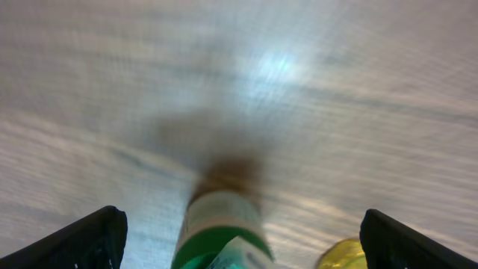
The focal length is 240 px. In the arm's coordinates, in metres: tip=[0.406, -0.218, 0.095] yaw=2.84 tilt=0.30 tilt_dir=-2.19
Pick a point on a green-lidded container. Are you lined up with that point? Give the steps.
Green-lidded container: at (222, 219)
Spot straight below the gripper: (226, 152)
Error right in the image ≈ -0.004 m
Error up in the image ≈ -0.031 m
Image right, in the arm's axes = (cos(yaw), sin(yaw)) = (cos(2.84), sin(2.84)) = (-0.955, 0.297)
Image up, in the arm's axes = (-sin(yaw), cos(yaw)) = (-0.297, -0.955)
Move = error right × image right + error up × image up = -0.004 × (-0.955, 0.297) + (-0.031) × (-0.297, -0.955) = (0.013, 0.028) m
Goal = tip + move = (0.406, -0.218) + (0.013, 0.028) = (0.419, -0.190) m
Distance to move = √(0.013² + 0.028²) = 0.031 m
Lined up (within 0.02 m)? 0.031 ≥ 0.02, so no
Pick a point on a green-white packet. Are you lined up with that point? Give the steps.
Green-white packet: at (243, 255)
Spot straight below the gripper: (226, 152)
Error right in the image ≈ 0.004 m
Error up in the image ≈ -0.028 m
Image right, in the arm's axes = (cos(yaw), sin(yaw)) = (cos(2.84), sin(2.84)) = (-0.955, 0.297)
Image up, in the arm's axes = (-sin(yaw), cos(yaw)) = (-0.297, -0.955)
Move = error right × image right + error up × image up = 0.004 × (-0.955, 0.297) + (-0.028) × (-0.297, -0.955) = (0.004, 0.028) m
Goal = tip + move = (0.406, -0.218) + (0.004, 0.028) = (0.410, -0.190) m
Distance to move = √(0.004² + 0.028²) = 0.028 m
Lined up (within 0.02 m)? 0.028 ≥ 0.02, so no
